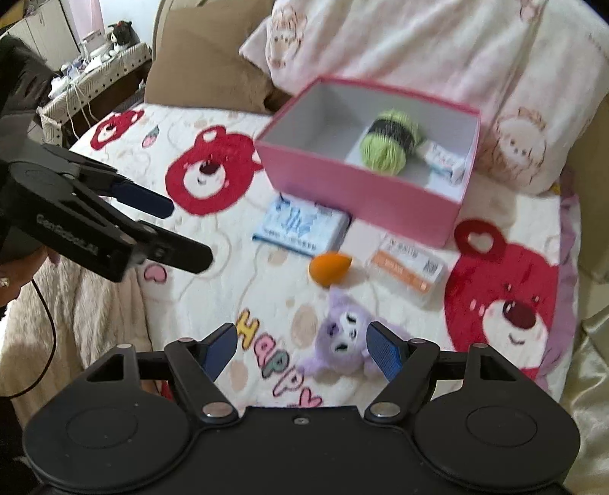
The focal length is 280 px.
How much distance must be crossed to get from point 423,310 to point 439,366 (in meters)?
0.250

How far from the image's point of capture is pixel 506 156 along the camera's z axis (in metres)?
0.330

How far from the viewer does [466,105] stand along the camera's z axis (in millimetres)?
331

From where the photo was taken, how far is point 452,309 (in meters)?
0.299

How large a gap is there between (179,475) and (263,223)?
382 mm

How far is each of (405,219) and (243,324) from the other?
9.45 inches

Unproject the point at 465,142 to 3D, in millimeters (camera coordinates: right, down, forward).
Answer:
(264, -195, 371)

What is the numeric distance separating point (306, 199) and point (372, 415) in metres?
0.390

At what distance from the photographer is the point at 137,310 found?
0.345m

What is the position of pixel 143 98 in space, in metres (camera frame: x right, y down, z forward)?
(-0.574, -0.598, 0.778)

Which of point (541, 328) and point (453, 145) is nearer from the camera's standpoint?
point (541, 328)

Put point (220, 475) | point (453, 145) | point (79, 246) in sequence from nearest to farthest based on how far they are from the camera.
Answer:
point (220, 475) → point (79, 246) → point (453, 145)

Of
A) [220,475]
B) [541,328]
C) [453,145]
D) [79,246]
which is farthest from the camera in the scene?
[453,145]

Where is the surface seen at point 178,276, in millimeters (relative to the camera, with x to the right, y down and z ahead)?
(-182, 18, 392)

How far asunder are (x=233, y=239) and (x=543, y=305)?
17.65 inches

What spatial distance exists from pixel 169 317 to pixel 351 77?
49.5 centimetres

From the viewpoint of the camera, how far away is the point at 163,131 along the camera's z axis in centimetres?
62.1

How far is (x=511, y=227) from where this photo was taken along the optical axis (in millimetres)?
326

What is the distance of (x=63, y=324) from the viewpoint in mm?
270

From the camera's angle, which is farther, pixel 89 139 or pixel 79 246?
pixel 89 139

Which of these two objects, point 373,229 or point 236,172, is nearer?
point 373,229

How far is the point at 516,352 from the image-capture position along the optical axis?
0.250 meters

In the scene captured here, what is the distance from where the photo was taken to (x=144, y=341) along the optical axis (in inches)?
12.86
